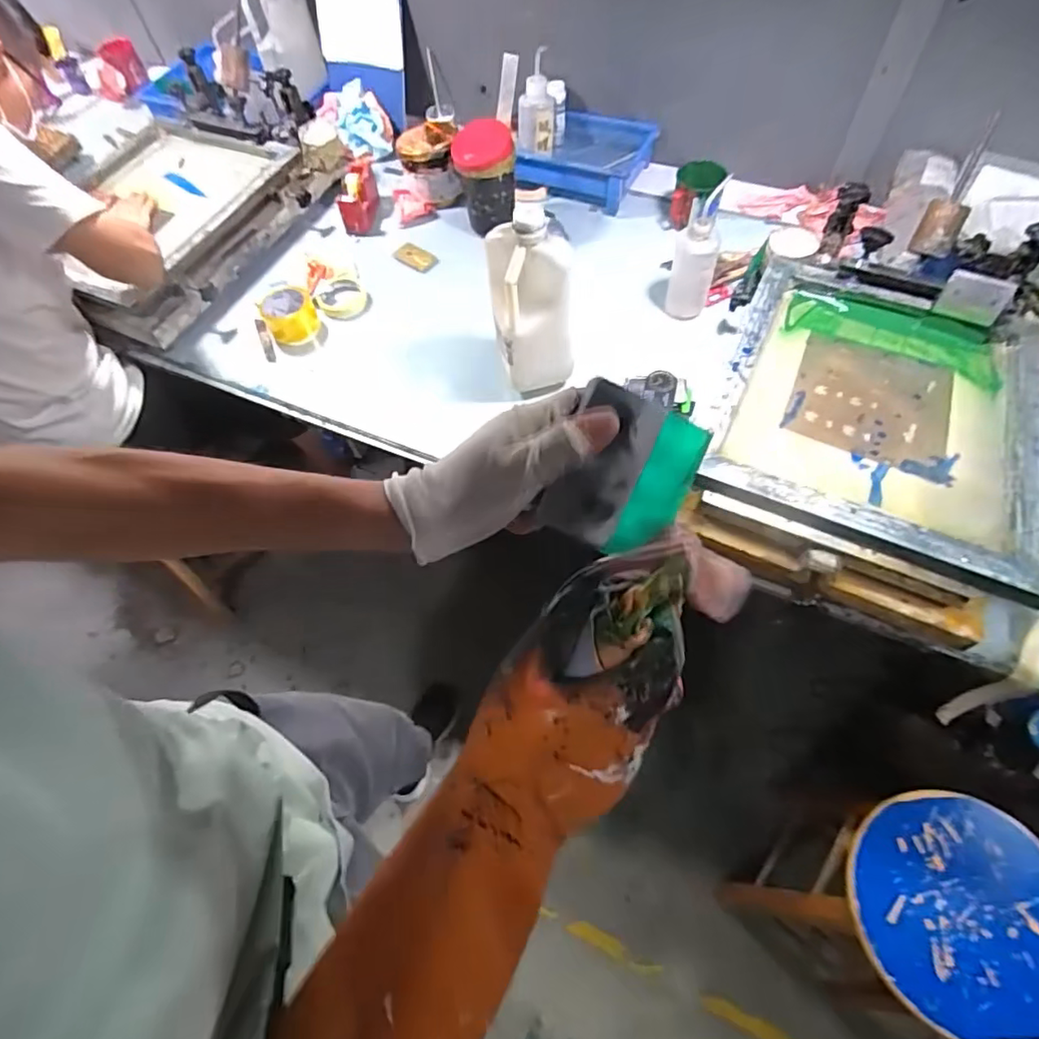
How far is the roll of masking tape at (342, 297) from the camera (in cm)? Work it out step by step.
Opposite edges: (313, 299), (371, 299)
Real size ≈ 11.4 cm
Size in pixels = 371 - 313 = 58 px
Focal length ≈ 580 px
Depth = focal length · real size / size in pixels = 580 · 11.4 / 58 = 114.0 cm
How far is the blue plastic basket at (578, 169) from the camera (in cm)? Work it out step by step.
Opposite edges: (517, 145), (633, 183)
Real size ≈ 26.0 cm
Size in pixels = √((633 - 517)² + (183 - 145)²) = 122 px
Depth = focal length · real size / size in pixels = 580 · 26.0 / 122 = 123.6 cm
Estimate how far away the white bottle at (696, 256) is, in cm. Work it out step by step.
Opposite edges: (721, 179), (695, 318)
Real size ≈ 23.9 cm
Size in pixels = √((721 - 695)² + (318 - 179)²) = 141 px
Depth = focal length · real size / size in pixels = 580 · 23.9 / 141 = 98.3 cm
